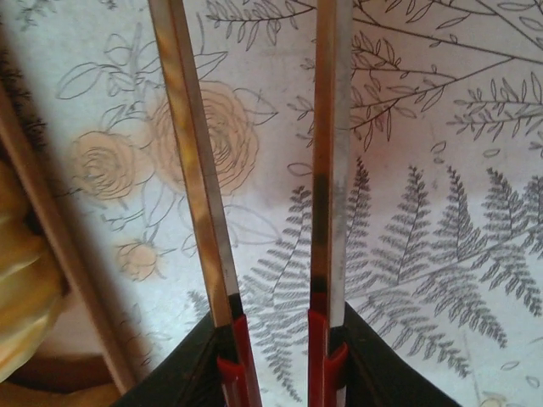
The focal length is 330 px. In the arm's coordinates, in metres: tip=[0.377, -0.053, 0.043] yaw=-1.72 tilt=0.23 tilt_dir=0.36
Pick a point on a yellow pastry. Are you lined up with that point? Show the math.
Yellow pastry: pixel (21, 281)
Spot straight below the gripper: (288, 266)
Offset right in the picture ≈ -0.091 m
Offset up in the picture ≈ 0.004 m
Picture right, in the arm's axes = (cos(yaw), sin(yaw)) = (cos(-1.72), sin(-1.72)) = (-0.149, -0.989)
Picture up, in the arm's axes = (-sin(yaw), cos(yaw)) = (0.989, -0.149)
Move = offset right · picture right + offset up · picture up = -0.091 · (-0.149, -0.989) + 0.004 · (0.989, -0.149) = (0.018, 0.089) m
New position = tip + move = (0.377, -0.053) + (0.018, 0.089) = (0.395, 0.036) m
Distance to move = √(0.018² + 0.089²) = 0.091 m
Lined up (within 0.02 m)? 0.091 ≥ 0.02, so no
